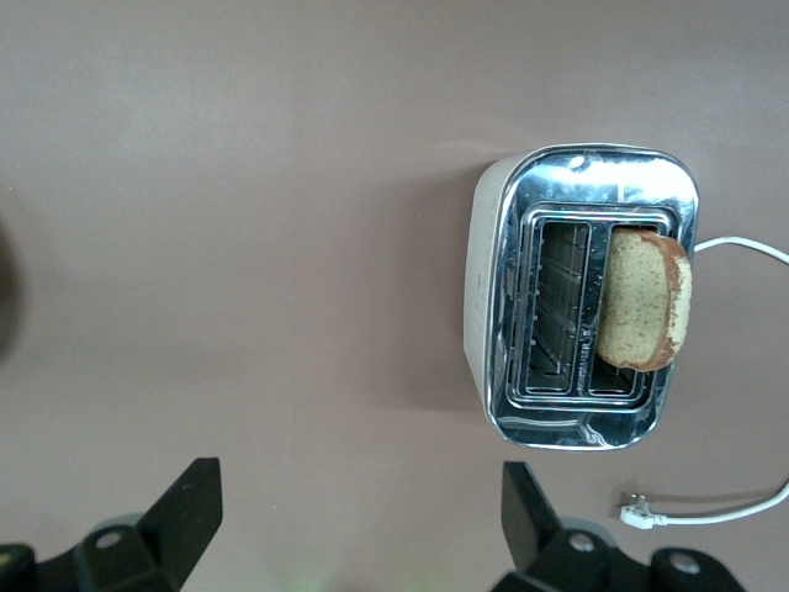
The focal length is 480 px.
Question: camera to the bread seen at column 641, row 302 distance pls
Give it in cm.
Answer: About 34.8 cm from the camera.

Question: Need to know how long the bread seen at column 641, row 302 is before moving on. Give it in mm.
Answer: Around 103 mm, longest side.

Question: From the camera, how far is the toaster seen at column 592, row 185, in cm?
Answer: 35.0 cm, roughly.

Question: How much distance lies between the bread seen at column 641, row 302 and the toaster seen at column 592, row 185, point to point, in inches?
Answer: Looks like 3.7 in.

